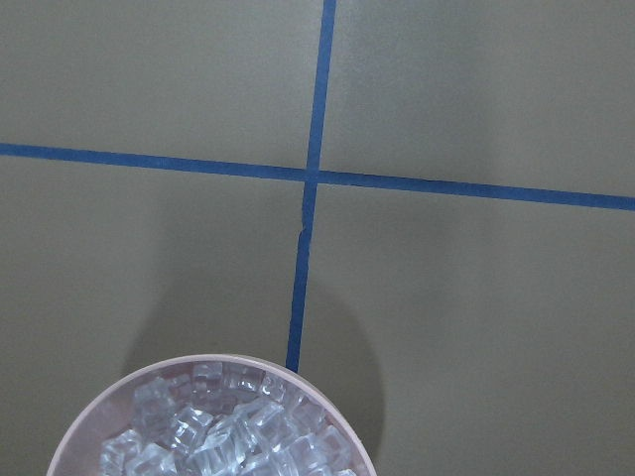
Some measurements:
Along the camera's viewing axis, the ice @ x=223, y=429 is 29.8 cm out.
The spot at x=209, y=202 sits 36.6 cm from the camera.
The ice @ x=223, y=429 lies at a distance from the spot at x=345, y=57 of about 29.0 cm.
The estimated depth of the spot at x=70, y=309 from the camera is 36.7 cm.
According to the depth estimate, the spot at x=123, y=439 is 30.8 cm from the camera.
